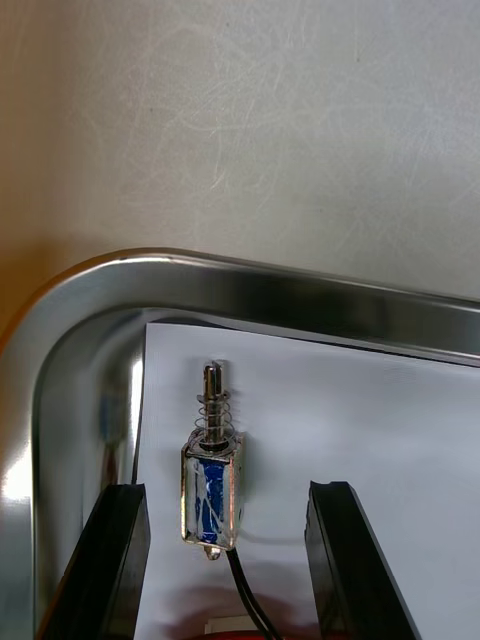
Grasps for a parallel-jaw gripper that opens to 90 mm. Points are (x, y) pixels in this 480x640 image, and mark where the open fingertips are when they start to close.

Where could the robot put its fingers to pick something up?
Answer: [[148, 463], [282, 465]]

